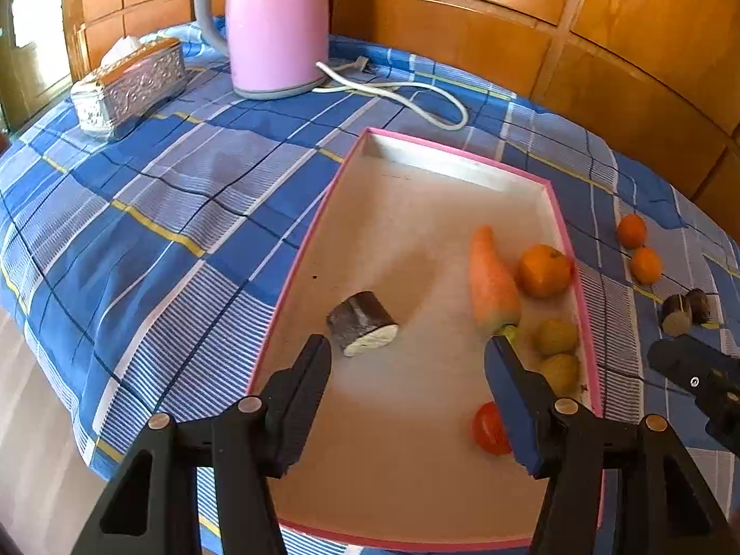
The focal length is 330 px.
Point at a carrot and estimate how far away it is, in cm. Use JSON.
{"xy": [495, 301], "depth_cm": 19.4}
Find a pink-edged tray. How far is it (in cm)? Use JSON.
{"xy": [393, 470], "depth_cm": 14.2}
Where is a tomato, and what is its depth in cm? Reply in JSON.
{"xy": [487, 427], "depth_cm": 14.7}
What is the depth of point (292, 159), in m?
0.290
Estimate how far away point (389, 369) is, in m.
0.178
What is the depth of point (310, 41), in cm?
34.4
